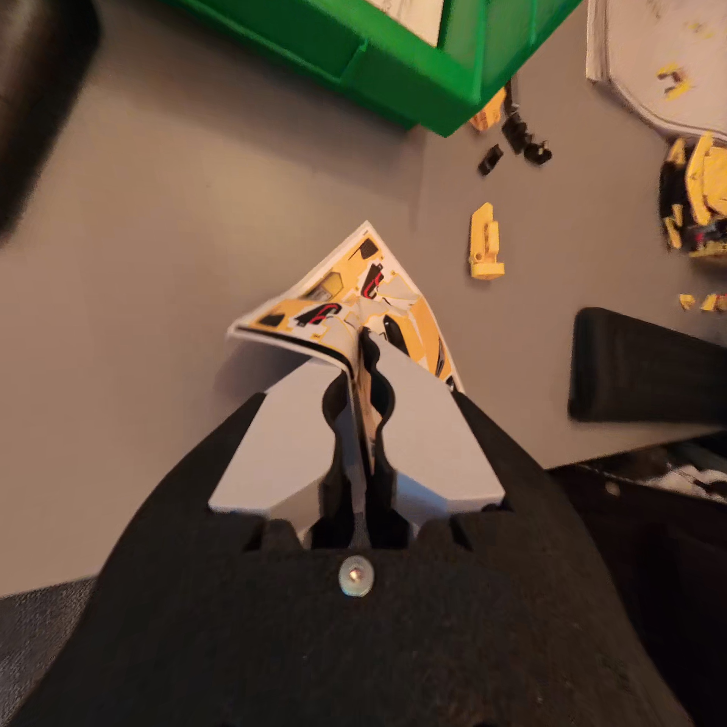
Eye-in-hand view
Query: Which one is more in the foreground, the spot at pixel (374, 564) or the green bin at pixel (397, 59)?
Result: I'd say the spot at pixel (374, 564).
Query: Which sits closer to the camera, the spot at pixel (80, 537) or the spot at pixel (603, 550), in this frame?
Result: I'd say the spot at pixel (80, 537).
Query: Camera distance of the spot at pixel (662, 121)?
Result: Close to 33.0 centimeters.
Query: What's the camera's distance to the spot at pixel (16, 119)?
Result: That's 10.4 centimeters.
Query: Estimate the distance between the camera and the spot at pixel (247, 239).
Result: Depth: 15.0 centimeters.
